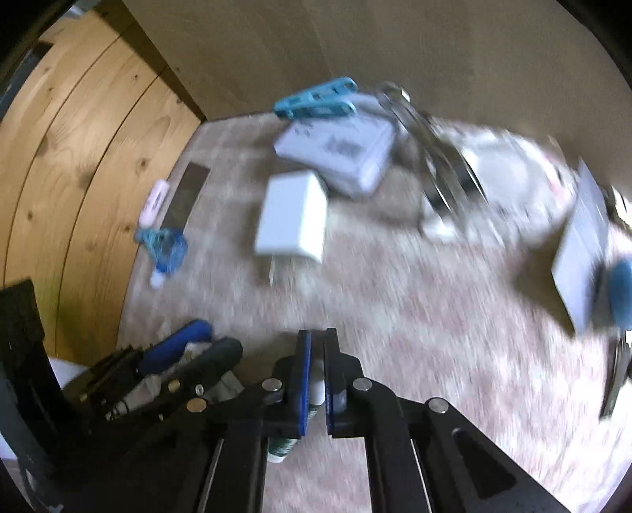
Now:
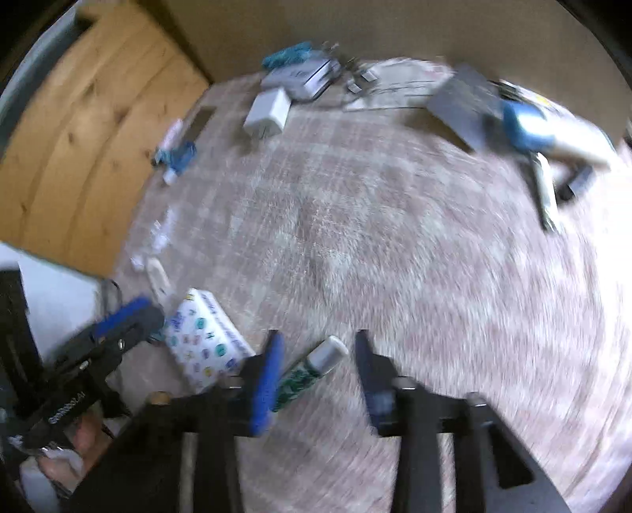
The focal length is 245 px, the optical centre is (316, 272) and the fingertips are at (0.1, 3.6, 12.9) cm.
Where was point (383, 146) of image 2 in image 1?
[479, 329]
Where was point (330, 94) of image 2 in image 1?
[394, 188]
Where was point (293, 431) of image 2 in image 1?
out of view
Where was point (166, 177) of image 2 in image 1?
[152, 279]
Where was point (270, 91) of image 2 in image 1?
[294, 177]
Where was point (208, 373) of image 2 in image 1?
out of view
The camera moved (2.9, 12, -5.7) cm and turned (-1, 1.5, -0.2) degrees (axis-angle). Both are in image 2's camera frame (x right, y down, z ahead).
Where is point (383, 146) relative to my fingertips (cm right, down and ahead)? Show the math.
Match in image 1: (479, 329)
Lens distortion: too large to triangulate
Depth by eye ≈ 15.8 cm
Right of the camera ≈ 4.9 cm
Down from the camera ≈ -9.3 cm
From the fingertips = (right, down, depth) − fingertips = (4.9, -9.3, 15.8) − (0.1, 3.6, 12.9) = (4.8, -12.9, 2.9) cm
Would the fingertips close on that exact spot? no
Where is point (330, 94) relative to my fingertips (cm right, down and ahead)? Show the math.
Match in image 1: (394, 188)
Lens distortion: too large to triangulate
Depth by eye ≈ 18.8 cm
Right of the camera ≈ 1.3 cm
Down from the camera ≈ -17.0 cm
From the fingertips = (right, down, depth) − fingertips = (1.3, -17.0, 18.8) − (0.1, 3.6, 12.9) = (1.2, -20.6, 5.9) cm
Would the fingertips close on that exact spot? no
